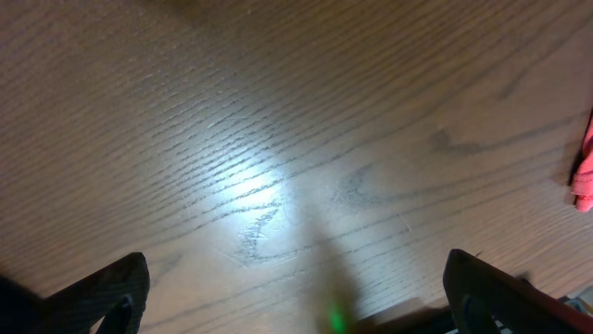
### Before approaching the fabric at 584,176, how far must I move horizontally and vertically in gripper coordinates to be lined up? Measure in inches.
Right by 9.1 in, down by 1.4 in.

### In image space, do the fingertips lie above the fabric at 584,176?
No.

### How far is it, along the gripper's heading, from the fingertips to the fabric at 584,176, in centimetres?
14.3 cm.

